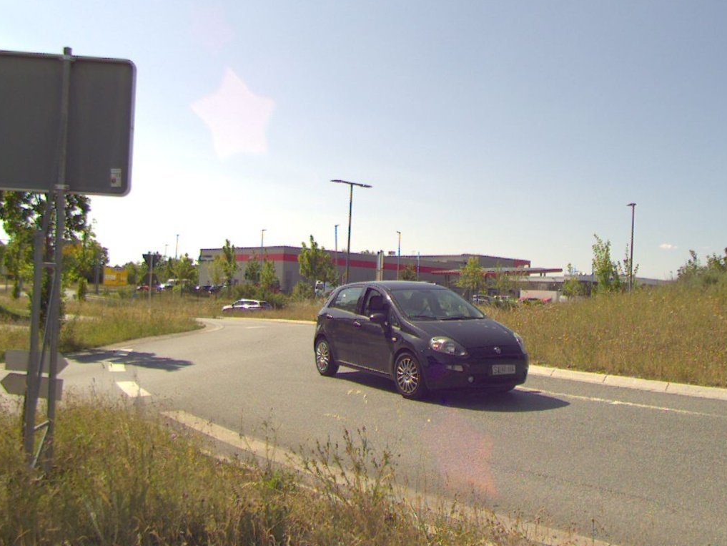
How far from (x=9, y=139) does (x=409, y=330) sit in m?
5.65

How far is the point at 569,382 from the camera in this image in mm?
10180

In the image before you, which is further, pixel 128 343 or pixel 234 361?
pixel 128 343

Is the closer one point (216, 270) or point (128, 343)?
point (128, 343)

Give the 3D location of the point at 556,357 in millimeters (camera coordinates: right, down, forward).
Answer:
(3378, 1421, 12266)

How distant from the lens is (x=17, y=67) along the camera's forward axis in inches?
186

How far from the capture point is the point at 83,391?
8.82 metres

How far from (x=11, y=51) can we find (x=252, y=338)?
1288cm

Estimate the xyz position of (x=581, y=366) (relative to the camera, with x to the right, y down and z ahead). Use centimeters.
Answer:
(345, 143, 1111)

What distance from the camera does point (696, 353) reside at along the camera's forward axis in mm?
11817

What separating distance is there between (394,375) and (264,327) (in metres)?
13.2

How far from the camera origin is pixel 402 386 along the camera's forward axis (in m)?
9.48

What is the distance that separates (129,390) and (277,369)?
9.28 feet

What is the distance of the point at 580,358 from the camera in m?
11.9

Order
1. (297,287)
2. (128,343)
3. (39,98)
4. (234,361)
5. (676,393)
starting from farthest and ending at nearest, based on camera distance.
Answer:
1. (297,287)
2. (128,343)
3. (234,361)
4. (676,393)
5. (39,98)

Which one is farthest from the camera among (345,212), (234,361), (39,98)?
(345,212)

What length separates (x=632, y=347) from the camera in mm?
11267

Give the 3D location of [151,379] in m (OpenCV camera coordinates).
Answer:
(-2.95, 1.43, 9.83)

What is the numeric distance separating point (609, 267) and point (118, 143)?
53852 millimetres

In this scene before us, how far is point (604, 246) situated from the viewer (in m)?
56.5

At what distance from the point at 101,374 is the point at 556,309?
37.7 feet

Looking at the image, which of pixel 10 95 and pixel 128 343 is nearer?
pixel 10 95

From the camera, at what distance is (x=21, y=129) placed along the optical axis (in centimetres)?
472
